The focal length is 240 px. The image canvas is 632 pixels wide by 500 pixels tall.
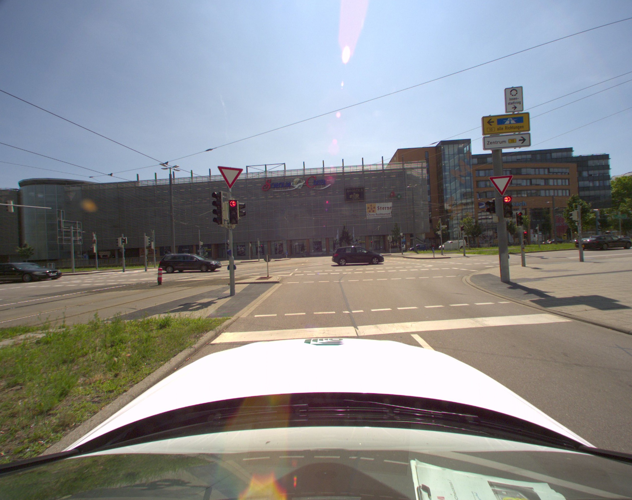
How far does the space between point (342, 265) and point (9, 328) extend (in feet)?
54.6

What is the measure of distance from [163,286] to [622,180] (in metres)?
128

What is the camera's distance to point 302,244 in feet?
180

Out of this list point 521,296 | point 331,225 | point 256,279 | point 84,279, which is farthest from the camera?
point 331,225

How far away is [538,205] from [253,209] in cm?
8108

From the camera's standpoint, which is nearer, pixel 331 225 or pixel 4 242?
pixel 331 225

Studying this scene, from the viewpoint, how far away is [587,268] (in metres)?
10.8

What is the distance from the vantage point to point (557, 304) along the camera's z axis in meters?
5.62

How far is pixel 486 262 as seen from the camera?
17358mm

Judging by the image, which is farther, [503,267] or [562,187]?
[562,187]

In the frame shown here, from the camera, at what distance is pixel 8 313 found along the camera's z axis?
6609mm

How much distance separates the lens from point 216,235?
65.5 meters

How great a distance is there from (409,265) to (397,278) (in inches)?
268

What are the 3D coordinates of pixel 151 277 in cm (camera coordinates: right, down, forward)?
(-1160, 196, 1618)

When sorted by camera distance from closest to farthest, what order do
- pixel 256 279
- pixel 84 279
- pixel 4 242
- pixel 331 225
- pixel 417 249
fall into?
pixel 256 279 < pixel 84 279 < pixel 417 249 < pixel 331 225 < pixel 4 242

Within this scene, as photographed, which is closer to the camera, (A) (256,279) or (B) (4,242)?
(A) (256,279)

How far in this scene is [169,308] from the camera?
6300mm

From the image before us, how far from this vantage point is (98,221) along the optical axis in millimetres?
68640

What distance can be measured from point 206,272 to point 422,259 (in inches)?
782

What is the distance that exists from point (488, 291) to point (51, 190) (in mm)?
103792

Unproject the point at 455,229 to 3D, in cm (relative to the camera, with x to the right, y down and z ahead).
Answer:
(3675, -508, 6446)

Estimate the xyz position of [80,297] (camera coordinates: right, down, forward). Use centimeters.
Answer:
(-922, 185, 907)

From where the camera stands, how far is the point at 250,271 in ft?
57.4
